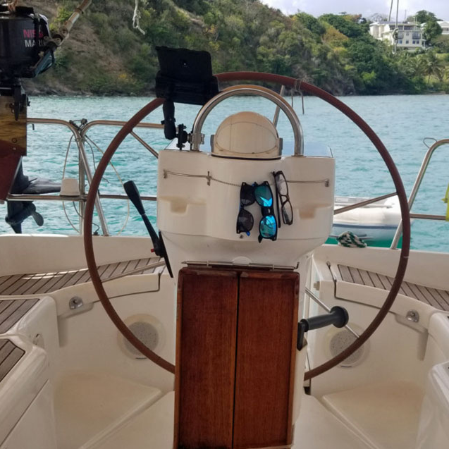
(1) What is the maximum extent of the black framed sunglasses at (265, 206)? Use a full sentence.
Solution: In the real world, the longest dimension of the black framed sunglasses at (265, 206) is about 0.15 m.
(2) What would you say the width of the wooden steering wheel is? Use a full sentence.
Solution: The wooden steering wheel has a width of 0.91 m.
(3) Tell me how far into the scene the wooden steering wheel sits, measured from the camera. Use a full sentence.
Solution: The camera sees the wooden steering wheel at a depth of 2.22 m.
(4) What's the distance from my viewpoint to the black framed sunglasses at (265, 206)? Use a full sentence.
Solution: The distance from the camera to the black framed sunglasses at (265, 206) is 2.07 m.
